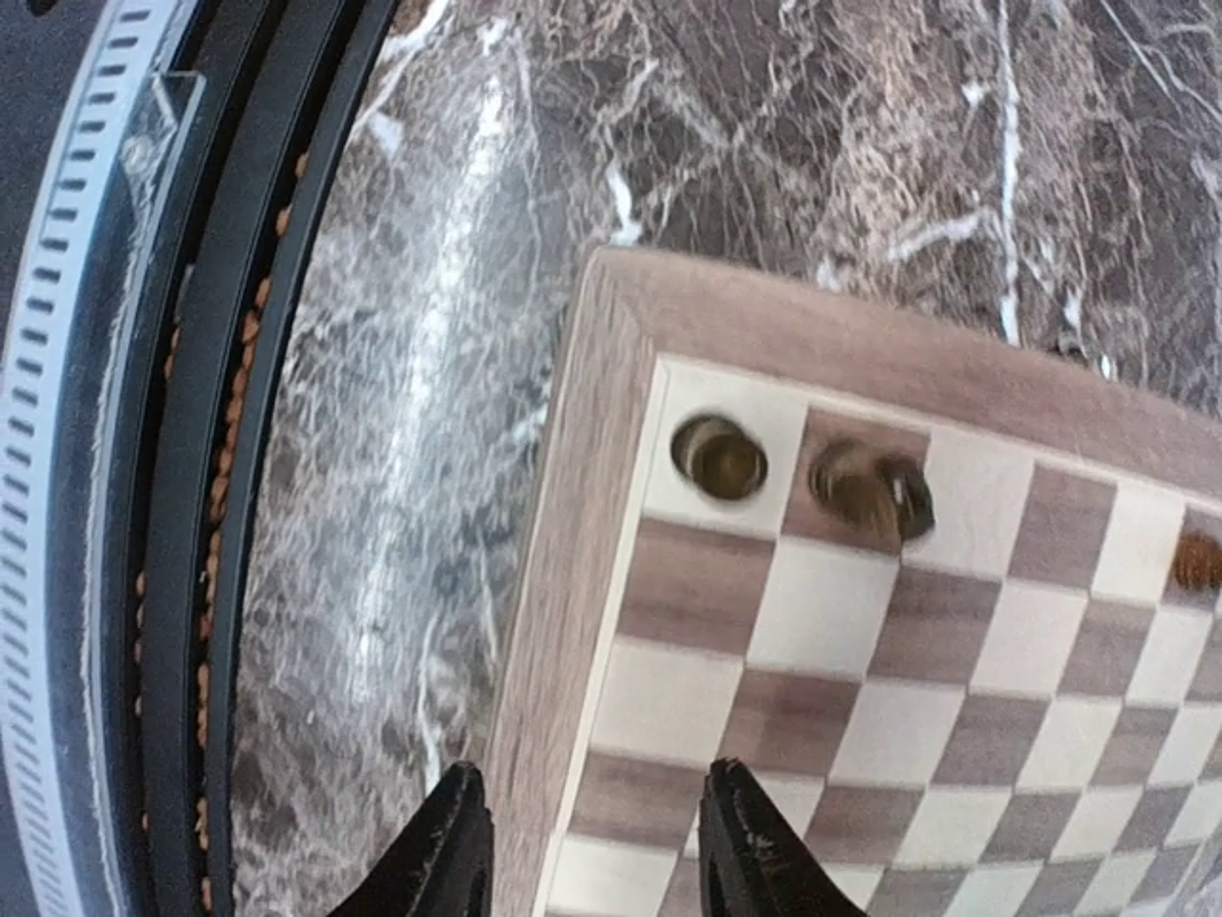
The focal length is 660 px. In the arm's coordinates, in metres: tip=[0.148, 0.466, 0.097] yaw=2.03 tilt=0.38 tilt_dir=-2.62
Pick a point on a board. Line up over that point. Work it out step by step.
Board: at (978, 711)
Going straight down, the gripper lands at: (602, 673)
Gap right in the picture ≈ 0.097 m
Gap up in the picture ≈ -0.017 m
Picture right, in the arm's axes = (cos(yaw), sin(yaw)) = (cos(2.03), sin(2.03)) = (-0.443, 0.896)
Picture up, in the arm's axes = (-sin(yaw), cos(yaw)) = (-0.896, -0.443)
Move = gap right × picture right + gap up × picture up = 0.097 × (-0.443, 0.896) + (-0.017) × (-0.896, -0.443) = (-0.028, 0.094) m
New position = tip + move = (0.148, 0.466) + (-0.028, 0.094) = (0.120, 0.560) m
Length of the move = √((-0.028)² + 0.094²) = 0.098 m
Already lined up (within 0.02 m)? 0.098 ≥ 0.02, so no
